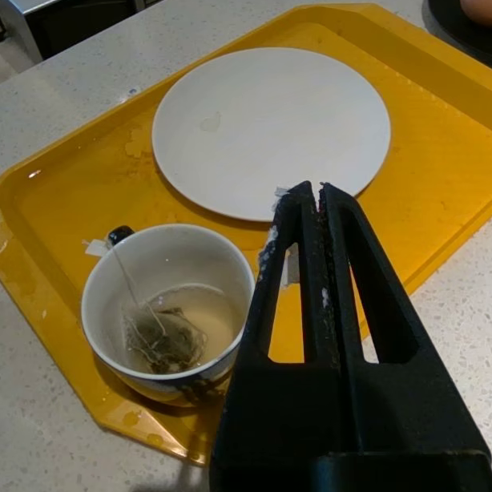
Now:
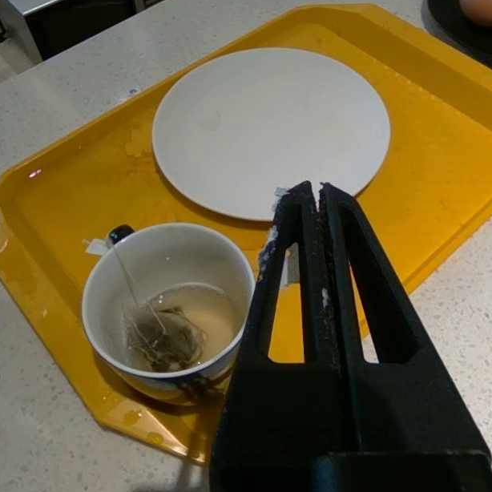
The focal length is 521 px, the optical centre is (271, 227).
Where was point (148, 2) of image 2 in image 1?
[148, 1]
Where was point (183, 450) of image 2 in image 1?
[182, 452]
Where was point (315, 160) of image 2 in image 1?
[316, 161]
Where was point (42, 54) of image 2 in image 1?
[42, 54]
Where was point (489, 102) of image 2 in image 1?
[489, 102]
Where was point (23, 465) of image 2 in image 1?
[23, 466]
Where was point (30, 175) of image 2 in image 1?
[30, 175]
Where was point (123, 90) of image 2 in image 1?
[122, 90]
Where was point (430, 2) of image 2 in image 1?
[431, 1]
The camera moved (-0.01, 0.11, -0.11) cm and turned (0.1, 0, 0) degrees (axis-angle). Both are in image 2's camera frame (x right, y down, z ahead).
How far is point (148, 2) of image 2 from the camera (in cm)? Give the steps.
Match in image 1: (148, 1)
Lens distortion: small
Without the rotation = (148, 1) rotated by (-0.1, 0, 0) degrees = (148, 2)
Parallax in x = 148 - 148 = 0 px, too small to triangulate
Depth by eye ≈ 183.3 cm
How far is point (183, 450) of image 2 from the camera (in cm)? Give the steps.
Match in image 1: (182, 452)
Lens distortion: small
Without the rotation = (182, 452) rotated by (-0.1, 0, 0) degrees = (182, 453)
Parallax in y = 453 - 450 = 3 px, too small to triangulate
Depth by eye ≈ 30.4 cm
